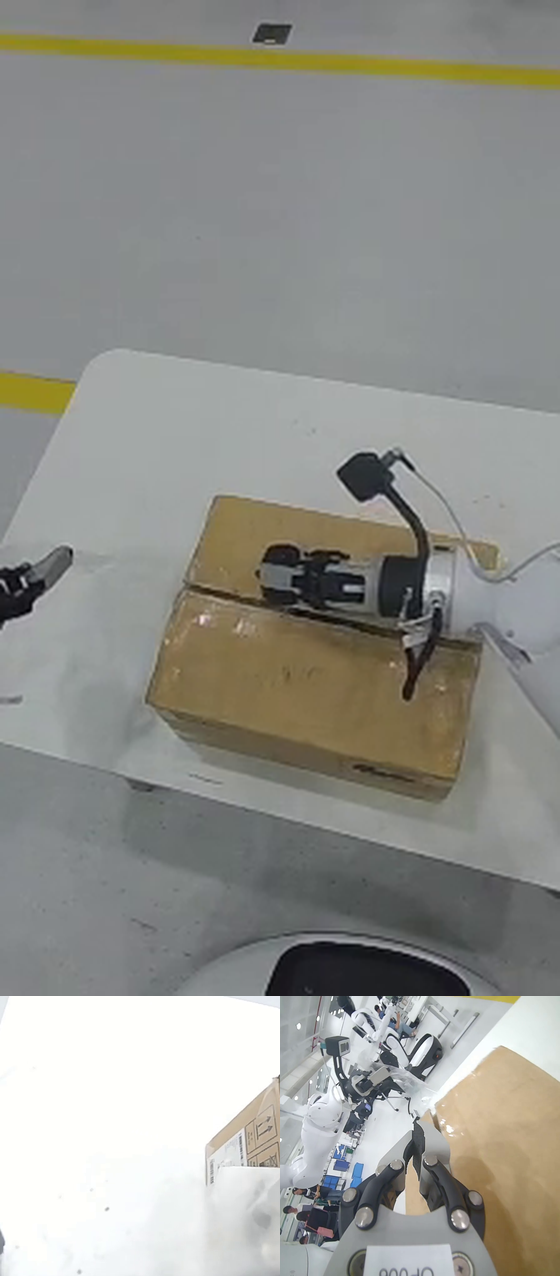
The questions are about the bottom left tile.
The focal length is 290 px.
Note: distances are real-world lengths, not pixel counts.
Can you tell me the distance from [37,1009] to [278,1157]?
40.5cm

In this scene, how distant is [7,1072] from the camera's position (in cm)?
40.0

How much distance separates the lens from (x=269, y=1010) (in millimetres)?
570

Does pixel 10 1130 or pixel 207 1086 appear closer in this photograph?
pixel 10 1130

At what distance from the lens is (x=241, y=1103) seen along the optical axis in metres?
0.469

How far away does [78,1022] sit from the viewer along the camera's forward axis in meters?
0.464

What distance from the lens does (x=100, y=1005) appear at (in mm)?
487

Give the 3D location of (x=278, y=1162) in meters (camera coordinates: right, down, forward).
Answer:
(0.120, 0.023, 0.260)

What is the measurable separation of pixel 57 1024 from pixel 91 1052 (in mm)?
73

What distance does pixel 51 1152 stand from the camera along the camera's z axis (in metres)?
0.369

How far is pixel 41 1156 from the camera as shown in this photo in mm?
363

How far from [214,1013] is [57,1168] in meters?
0.388

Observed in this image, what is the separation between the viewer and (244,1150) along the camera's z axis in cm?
31.8

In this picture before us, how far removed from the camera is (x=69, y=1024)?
458 millimetres

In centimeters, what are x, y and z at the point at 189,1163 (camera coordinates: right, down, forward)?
(6.8, 3.8, 41.0)

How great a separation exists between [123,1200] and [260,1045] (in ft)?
1.210

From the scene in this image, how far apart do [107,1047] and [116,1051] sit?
1.6 cm

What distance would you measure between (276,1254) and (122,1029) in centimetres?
44.7

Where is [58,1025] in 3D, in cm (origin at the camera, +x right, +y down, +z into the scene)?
(-12.6, -17.2, 45.3)
